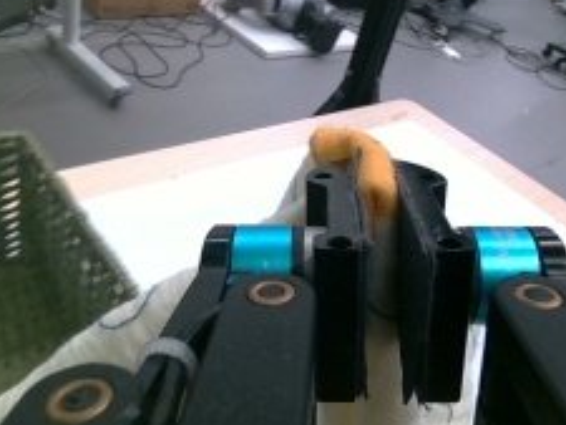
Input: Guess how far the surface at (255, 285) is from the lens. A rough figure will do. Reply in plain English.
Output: The camera sees the surface at (255, 285) at a depth of 3 inches.
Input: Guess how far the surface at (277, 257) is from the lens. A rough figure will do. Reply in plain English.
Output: The camera sees the surface at (277, 257) at a depth of 3 inches.
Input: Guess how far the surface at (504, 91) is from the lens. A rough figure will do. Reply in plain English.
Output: The camera sees the surface at (504, 91) at a depth of 109 inches.
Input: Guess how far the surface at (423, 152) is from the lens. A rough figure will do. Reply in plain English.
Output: The camera sees the surface at (423, 152) at a depth of 29 inches.
